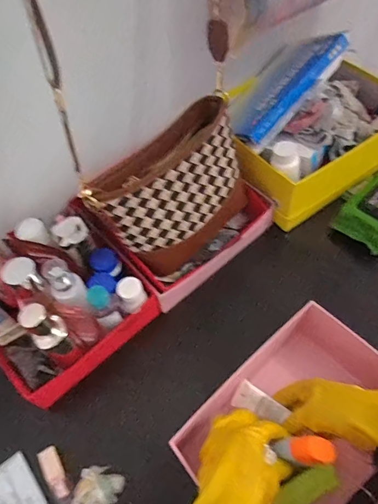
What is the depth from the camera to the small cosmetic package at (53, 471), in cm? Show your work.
Edge pixels: (43, 449), (64, 503)
Actual span across the view ≈ 7.6 cm
Span in pixels = √((64 − 43)² + (503 − 449)²) = 58 px
Focal length ≈ 390 px
Depth = focal length × actual span / span in pixels = 390 × 7.6 / 58 = 51.1 cm
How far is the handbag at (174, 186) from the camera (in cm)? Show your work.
Edge pixels: (86, 207), (227, 101)
Actual span across the view ≈ 25.6 cm
Span in pixels = √((227 − 86)² + (207 − 101)²) = 176 px
Depth = focal length × actual span / span in pixels = 390 × 25.6 / 176 = 56.7 cm
